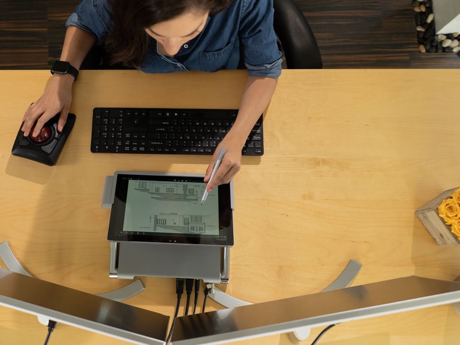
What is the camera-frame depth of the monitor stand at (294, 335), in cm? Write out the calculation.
Opposite edges: (208, 296), (361, 269)
True size across the line of sight ≈ 38.9 cm
Apparent size = √((361 - 208)² + (296 - 269)²) = 155 px
Focal length ≈ 370 px
Depth = focal length × true size / apparent size = 370 × 38.9 / 155 = 92.9 cm
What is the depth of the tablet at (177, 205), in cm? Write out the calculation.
Opposite edges: (110, 208), (232, 214)
True size across the line of sight ≈ 29.4 cm
Apparent size = √((232 - 110)² + (214 - 208)²) = 122 px
Depth = focal length × true size / apparent size = 370 × 29.4 / 122 = 89.2 cm
